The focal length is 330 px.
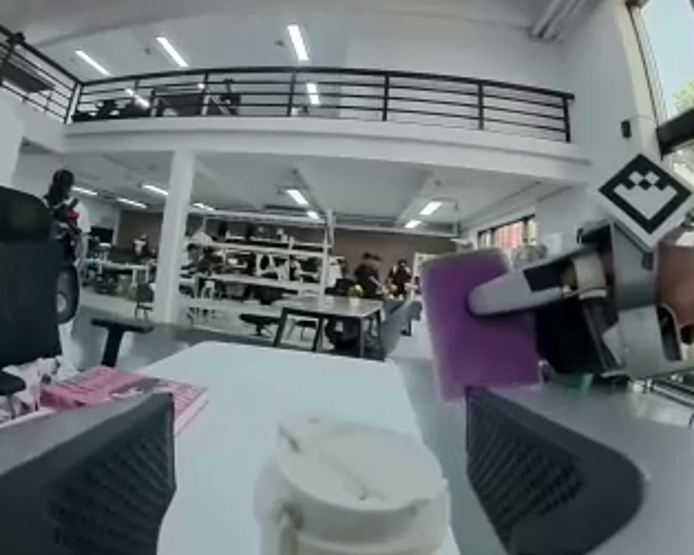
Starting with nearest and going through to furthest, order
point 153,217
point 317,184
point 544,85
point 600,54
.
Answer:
point 600,54 → point 544,85 → point 317,184 → point 153,217

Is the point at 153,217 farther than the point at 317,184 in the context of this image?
Yes

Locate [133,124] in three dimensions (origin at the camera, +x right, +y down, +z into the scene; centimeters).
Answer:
(-302.4, -211.8, 388.1)

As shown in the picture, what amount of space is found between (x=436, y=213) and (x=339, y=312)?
492.2cm

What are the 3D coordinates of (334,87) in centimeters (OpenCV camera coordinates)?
(-14.8, -264.8, 418.6)

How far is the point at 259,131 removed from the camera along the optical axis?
3.85 metres

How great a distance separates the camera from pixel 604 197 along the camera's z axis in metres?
0.21

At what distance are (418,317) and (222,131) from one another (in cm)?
516.3

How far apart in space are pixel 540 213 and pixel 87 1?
9.25 metres

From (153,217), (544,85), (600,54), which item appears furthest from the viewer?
(153,217)

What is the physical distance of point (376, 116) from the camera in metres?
4.15

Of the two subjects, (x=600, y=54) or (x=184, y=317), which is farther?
(x=184, y=317)

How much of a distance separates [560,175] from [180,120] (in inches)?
201.57

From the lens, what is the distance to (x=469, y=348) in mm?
256

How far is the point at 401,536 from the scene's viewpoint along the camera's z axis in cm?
10.6

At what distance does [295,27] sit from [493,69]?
3.78 metres

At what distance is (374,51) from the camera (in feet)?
13.71

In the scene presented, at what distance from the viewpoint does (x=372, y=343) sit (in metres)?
2.35

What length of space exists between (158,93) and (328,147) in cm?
308.5

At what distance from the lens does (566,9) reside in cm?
325.9

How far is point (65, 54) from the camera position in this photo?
5.06 m

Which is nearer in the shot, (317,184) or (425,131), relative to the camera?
(425,131)

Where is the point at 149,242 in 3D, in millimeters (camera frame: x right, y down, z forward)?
(-4556, -745, 6918)
